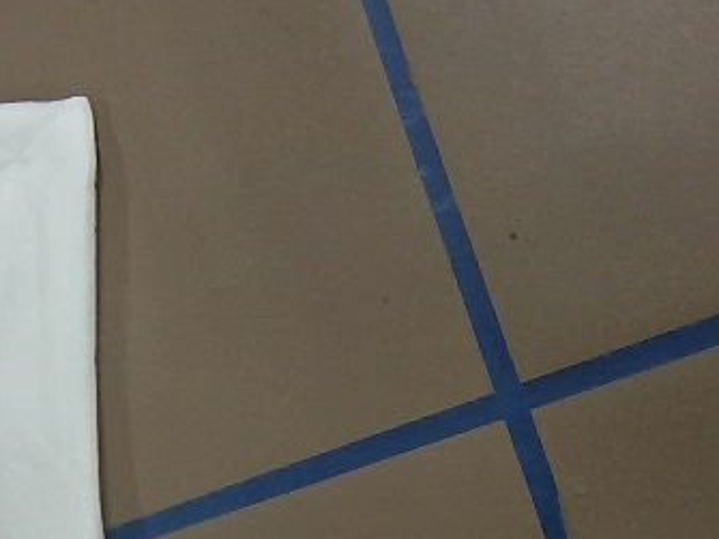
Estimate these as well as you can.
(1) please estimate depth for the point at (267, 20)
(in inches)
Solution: 16.5 inches.
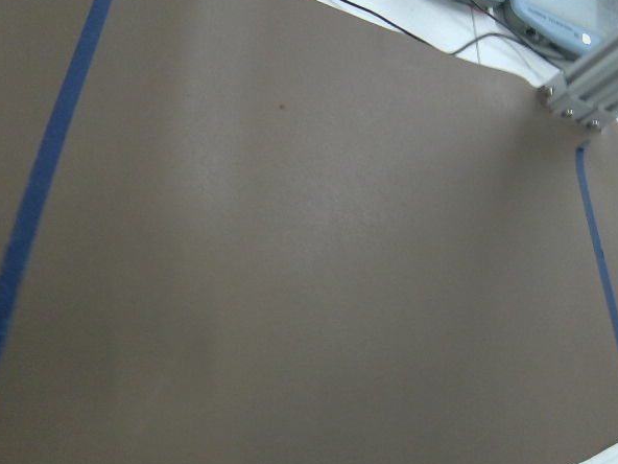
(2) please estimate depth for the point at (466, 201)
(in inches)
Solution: 14.0 inches.
